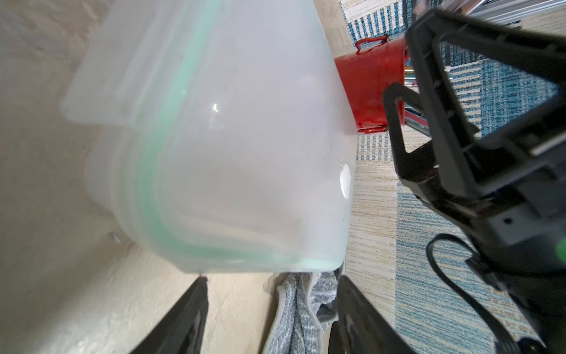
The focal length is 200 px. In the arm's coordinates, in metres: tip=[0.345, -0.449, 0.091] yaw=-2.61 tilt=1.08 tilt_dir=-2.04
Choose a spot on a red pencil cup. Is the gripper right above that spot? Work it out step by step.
Red pencil cup: pixel (370, 88)
Going straight down, the gripper lands at: (188, 255)
Error right in the image ≈ 0.159 m
Error up in the image ≈ 0.138 m
Image right, in the arm's axes = (cos(yaw), sin(yaw)) = (cos(-2.61), sin(-2.61)) = (-0.862, -0.507)
Image up, in the arm's axes = (-sin(yaw), cos(yaw)) = (0.507, -0.862)
Move = error right × image right + error up × image up = 0.159 × (-0.862, -0.507) + 0.138 × (0.507, -0.862) = (-0.067, -0.200) m
Goal = tip + move = (0.345, -0.449) + (-0.067, -0.200) = (0.278, -0.649) m
Length of the move = √((-0.067)² + (-0.200)²) = 0.211 m
Lined up (within 0.02 m)? 0.211 ≥ 0.02, so no
